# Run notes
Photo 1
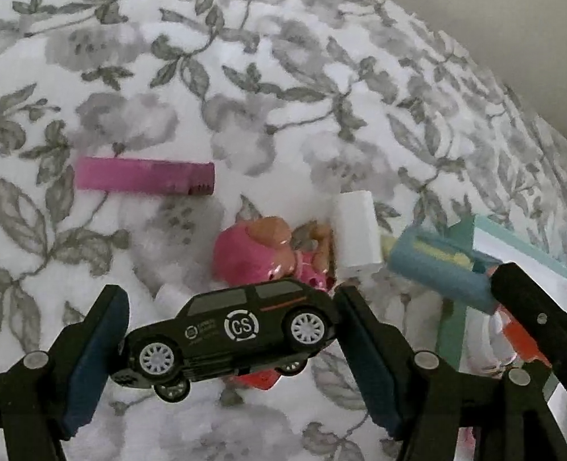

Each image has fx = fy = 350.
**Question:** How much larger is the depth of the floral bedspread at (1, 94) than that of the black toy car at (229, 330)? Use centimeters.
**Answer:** 6.9 cm

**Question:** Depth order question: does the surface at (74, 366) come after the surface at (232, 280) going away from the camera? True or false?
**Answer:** false

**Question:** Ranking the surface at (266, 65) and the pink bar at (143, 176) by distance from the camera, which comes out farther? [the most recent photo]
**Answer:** the surface at (266, 65)

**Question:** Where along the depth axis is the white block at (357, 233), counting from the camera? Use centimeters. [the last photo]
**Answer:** 18.8 cm

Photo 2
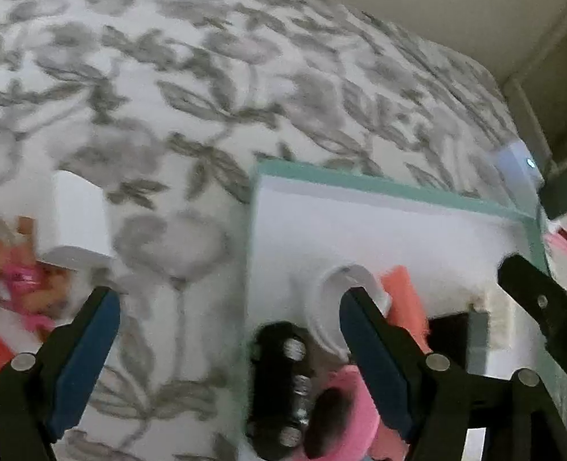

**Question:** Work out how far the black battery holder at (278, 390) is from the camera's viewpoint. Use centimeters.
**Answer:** 15.7 cm

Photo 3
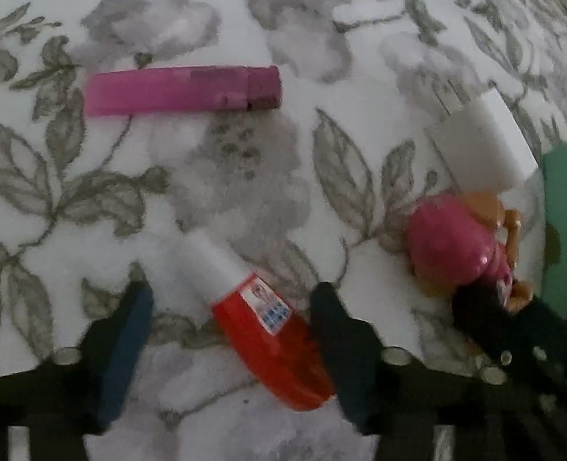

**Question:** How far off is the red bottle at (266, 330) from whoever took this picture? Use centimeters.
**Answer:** 11.2 cm

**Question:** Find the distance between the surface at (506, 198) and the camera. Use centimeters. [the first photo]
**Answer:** 32.0 cm

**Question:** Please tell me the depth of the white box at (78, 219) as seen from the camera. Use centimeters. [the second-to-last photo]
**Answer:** 14.7 cm

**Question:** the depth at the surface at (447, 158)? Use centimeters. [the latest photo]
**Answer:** 15.9 cm

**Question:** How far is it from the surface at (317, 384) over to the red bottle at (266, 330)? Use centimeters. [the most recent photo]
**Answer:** 2.7 cm

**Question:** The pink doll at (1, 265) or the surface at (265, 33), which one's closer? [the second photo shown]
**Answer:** the pink doll at (1, 265)

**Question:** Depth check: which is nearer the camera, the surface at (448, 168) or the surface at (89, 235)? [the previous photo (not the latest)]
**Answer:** the surface at (89, 235)

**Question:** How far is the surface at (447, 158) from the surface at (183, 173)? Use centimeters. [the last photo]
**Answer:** 12.5 cm

